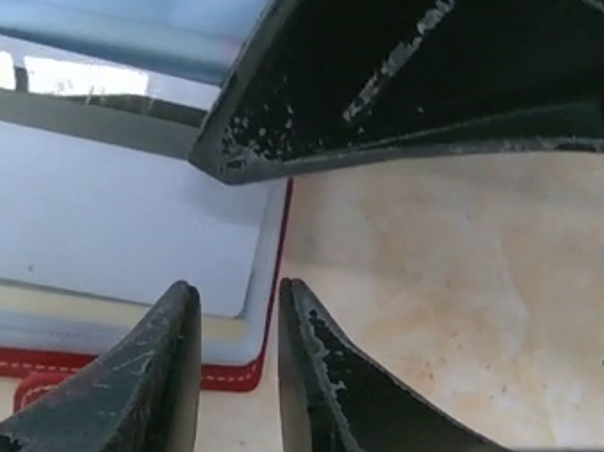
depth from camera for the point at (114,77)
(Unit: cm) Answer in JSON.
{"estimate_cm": 17.6}
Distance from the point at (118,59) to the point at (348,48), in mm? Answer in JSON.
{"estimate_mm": 65}
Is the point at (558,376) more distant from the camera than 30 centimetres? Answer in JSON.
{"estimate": false}
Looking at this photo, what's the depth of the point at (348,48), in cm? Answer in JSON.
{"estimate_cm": 14.2}
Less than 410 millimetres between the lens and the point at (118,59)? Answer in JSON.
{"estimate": true}
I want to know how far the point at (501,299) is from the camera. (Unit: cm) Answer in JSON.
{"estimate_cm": 23.0}
